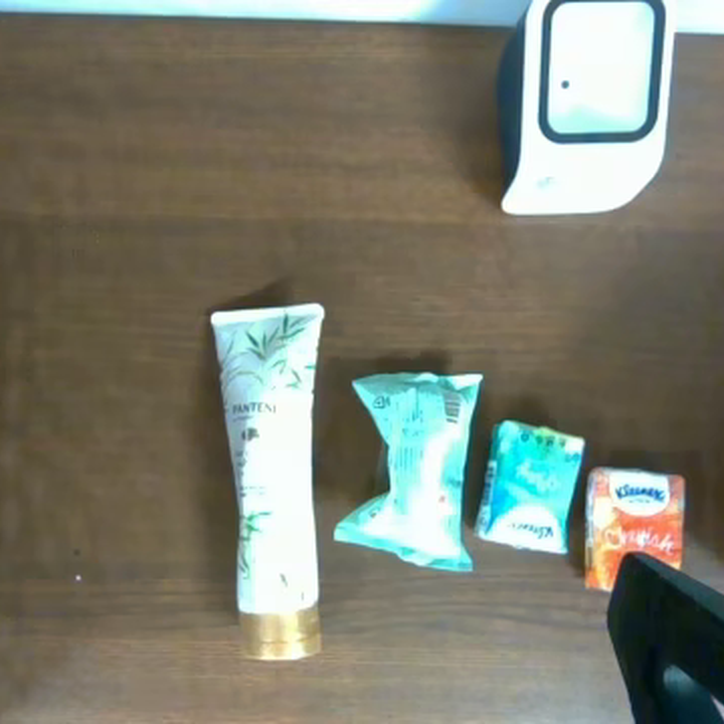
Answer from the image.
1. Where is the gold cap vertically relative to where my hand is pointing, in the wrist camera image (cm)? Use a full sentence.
In tool coordinates, the vertical delta from the gripper's pointing axis to the gold cap is 23.5 cm down.
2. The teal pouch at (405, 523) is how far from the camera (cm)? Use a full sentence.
Along the camera's viewing axis, the teal pouch at (405, 523) is 38.3 cm out.
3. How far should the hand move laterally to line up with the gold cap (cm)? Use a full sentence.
With respect to the gripper tips, the lateral displacement of the gold cap is 0.7 cm to the left.
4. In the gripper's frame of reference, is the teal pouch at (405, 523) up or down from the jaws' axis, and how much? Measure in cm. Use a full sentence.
In the gripper's frame, the vertical correction needed to align with the teal pouch at (405, 523) is 18.1 cm down.
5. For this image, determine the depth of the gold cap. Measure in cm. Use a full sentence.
Measured from the camera, the gold cap is 37.7 cm away.
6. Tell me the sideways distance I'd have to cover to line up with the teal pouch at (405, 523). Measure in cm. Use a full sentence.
The sideways correction needed to align the end effector with the teal pouch at (405, 523) is 6.5 cm to the right.
